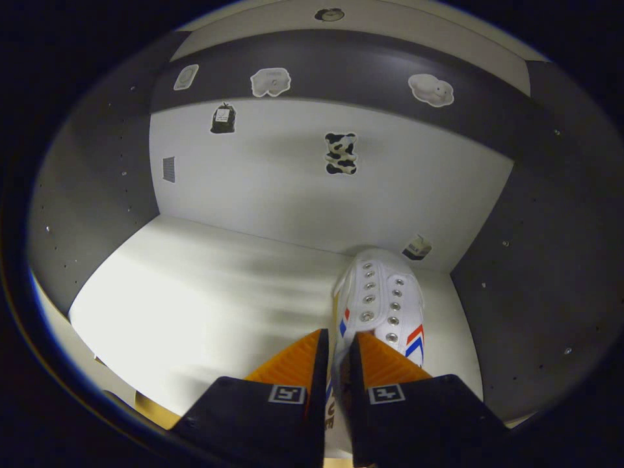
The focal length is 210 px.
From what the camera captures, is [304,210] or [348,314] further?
[304,210]

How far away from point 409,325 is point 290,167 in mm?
203

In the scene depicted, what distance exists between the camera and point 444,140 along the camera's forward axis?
0.510 feet

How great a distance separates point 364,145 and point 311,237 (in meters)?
0.141

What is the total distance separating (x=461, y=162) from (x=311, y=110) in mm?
164

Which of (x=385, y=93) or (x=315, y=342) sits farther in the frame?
(x=385, y=93)

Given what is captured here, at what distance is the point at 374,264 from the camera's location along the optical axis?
0.197 metres

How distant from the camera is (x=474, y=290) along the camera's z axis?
18.6 centimetres

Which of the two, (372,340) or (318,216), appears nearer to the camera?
(372,340)

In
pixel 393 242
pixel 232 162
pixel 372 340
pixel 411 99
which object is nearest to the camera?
pixel 372 340

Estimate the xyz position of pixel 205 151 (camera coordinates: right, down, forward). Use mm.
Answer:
(-133, -113, 210)

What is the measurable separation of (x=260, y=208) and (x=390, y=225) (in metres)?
0.158

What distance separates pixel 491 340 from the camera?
0.403 feet

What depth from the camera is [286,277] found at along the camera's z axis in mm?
226

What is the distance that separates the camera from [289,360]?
0.096m

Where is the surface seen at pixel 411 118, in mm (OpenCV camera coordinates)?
(90, -126, 151)

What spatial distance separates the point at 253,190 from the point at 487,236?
0.959 ft

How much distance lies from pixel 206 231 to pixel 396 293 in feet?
0.868

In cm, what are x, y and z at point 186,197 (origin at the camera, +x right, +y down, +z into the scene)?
(-18.3, -6.0, 25.8)

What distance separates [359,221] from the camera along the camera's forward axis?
23.6 centimetres

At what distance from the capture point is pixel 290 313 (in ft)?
0.606

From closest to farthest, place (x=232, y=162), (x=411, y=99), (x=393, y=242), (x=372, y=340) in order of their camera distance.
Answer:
(x=372, y=340) < (x=411, y=99) < (x=232, y=162) < (x=393, y=242)

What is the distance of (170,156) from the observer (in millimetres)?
219
